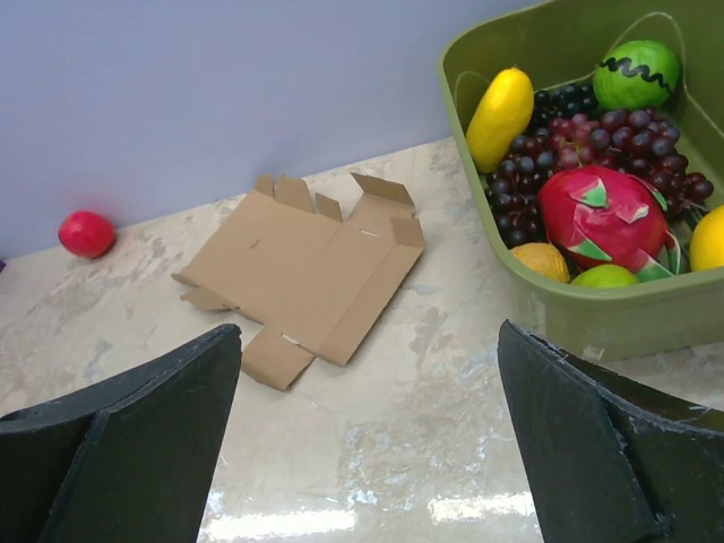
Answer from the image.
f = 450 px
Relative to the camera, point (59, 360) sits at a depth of sixty-four centimetres.
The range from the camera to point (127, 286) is sixty-eight centimetres.
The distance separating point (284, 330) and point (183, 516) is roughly forty-five centimetres.
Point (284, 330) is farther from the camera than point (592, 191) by sixteen centimetres.
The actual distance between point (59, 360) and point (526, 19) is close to seventy-six centimetres.
